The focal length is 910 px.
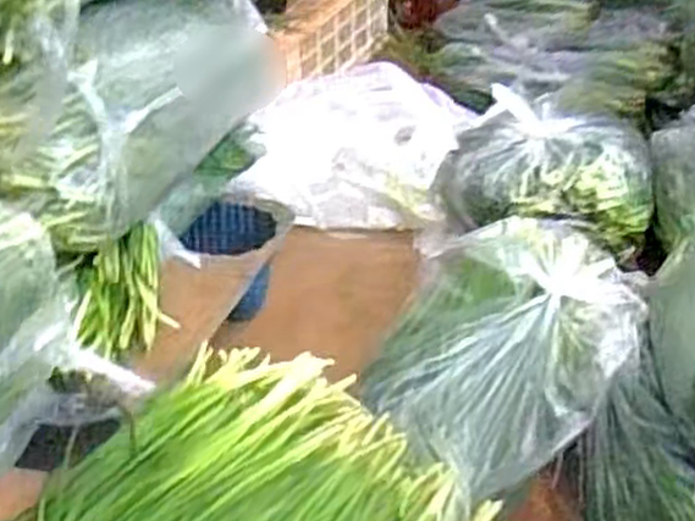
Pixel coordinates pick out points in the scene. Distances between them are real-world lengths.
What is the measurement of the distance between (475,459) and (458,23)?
1208 mm

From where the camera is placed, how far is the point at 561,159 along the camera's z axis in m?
1.340

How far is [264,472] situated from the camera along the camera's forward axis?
2.615ft

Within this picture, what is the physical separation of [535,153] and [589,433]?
51.0 cm

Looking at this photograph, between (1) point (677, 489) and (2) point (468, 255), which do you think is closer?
(1) point (677, 489)

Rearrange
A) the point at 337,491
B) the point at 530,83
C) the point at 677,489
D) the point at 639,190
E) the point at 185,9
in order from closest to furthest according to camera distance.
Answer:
the point at 337,491
the point at 677,489
the point at 185,9
the point at 639,190
the point at 530,83

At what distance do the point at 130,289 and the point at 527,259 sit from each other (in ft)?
1.577

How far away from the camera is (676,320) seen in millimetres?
994

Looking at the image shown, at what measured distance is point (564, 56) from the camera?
5.619 ft

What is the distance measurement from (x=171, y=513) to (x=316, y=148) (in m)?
0.888

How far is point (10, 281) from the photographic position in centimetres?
71.6

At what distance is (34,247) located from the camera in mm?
757

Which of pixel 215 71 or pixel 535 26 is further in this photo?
pixel 535 26

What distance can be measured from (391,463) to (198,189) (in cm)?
56.7

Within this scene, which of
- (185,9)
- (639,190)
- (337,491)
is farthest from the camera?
(639,190)

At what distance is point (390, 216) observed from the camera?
146.5cm

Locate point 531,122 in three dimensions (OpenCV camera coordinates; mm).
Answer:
(297, -223, 1468)

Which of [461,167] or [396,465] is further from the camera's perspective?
[461,167]

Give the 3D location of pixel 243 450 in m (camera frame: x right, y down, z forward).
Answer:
(-0.092, 0.170, 0.805)

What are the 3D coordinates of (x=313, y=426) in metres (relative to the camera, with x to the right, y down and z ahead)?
(-0.032, 0.157, 0.856)

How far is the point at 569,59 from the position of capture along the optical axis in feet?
5.586

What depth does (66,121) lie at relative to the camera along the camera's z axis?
2.808ft

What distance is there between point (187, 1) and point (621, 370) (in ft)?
2.235
